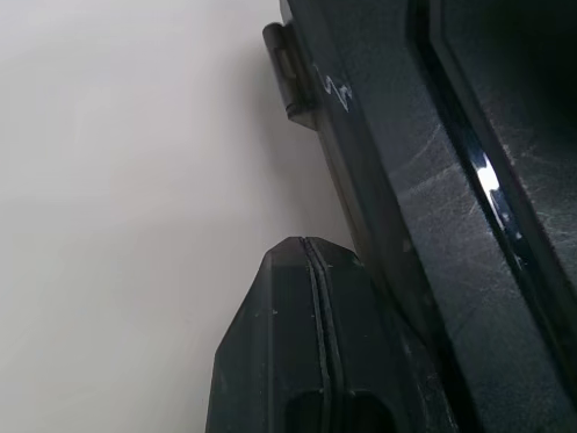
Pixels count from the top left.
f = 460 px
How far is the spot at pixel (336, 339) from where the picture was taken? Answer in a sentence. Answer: The spot at pixel (336, 339) appears at a camera distance of 2.5 in.
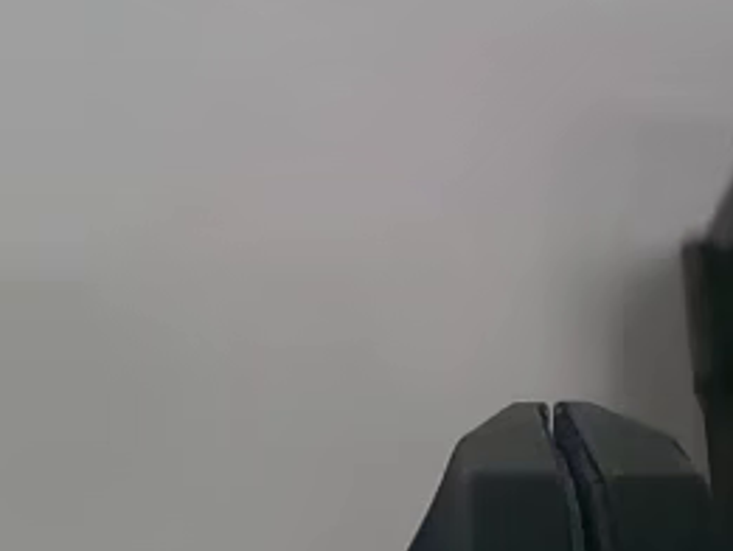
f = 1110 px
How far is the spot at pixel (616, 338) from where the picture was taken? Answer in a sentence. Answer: The spot at pixel (616, 338) appears at a camera distance of 5.9 in.
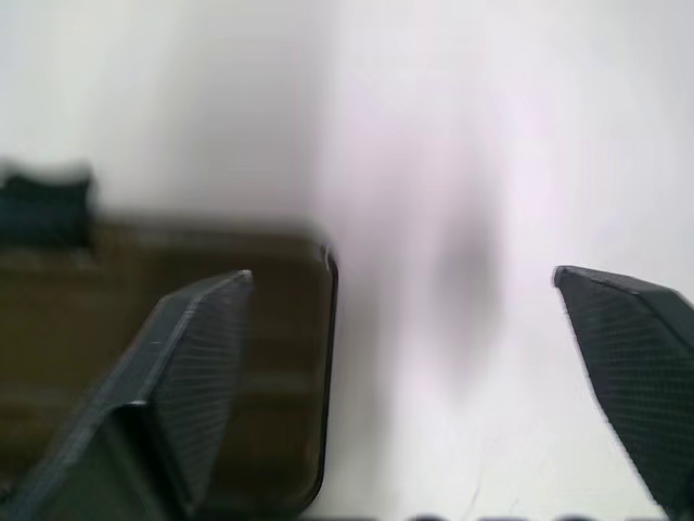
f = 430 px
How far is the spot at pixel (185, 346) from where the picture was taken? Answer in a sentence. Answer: The spot at pixel (185, 346) appears at a camera distance of 2.6 in.
